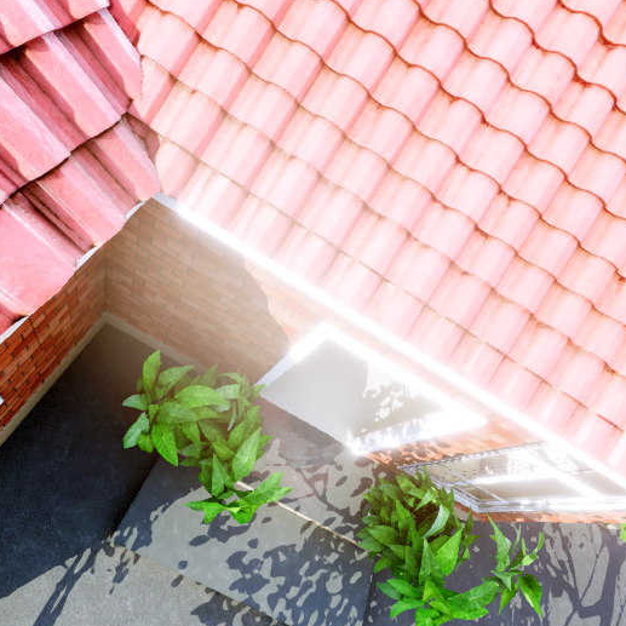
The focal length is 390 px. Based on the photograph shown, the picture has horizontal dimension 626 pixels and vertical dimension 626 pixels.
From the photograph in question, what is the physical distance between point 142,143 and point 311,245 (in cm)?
115

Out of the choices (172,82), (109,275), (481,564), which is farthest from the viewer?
(481,564)

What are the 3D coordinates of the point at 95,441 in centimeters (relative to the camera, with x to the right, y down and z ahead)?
(-247, 144, 441)

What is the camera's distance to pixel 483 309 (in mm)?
2590

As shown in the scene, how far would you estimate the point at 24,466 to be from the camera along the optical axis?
160 inches

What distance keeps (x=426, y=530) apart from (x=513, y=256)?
9.54 ft

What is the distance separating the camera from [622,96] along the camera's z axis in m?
2.45

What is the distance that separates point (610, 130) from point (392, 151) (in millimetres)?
1459

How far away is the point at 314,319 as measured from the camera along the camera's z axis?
329cm

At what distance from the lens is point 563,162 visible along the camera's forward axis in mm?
2411

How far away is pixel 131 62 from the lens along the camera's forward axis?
2037 millimetres

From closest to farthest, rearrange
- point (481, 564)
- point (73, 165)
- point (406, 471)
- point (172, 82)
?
point (73, 165) → point (172, 82) → point (406, 471) → point (481, 564)

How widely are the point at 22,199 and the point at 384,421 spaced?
16.8 ft

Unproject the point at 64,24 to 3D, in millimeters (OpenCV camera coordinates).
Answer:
(-1221, -1420, 1814)

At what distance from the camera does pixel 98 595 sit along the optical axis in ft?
12.8

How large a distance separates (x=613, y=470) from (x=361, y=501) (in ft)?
9.87

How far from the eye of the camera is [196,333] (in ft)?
14.1

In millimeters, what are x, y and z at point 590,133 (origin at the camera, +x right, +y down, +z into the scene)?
(1731, -1126, 2408)

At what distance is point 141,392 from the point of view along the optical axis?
3.30 meters

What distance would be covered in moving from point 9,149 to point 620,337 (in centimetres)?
364

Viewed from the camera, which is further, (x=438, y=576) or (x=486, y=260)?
(x=438, y=576)

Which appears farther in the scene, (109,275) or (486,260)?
(109,275)
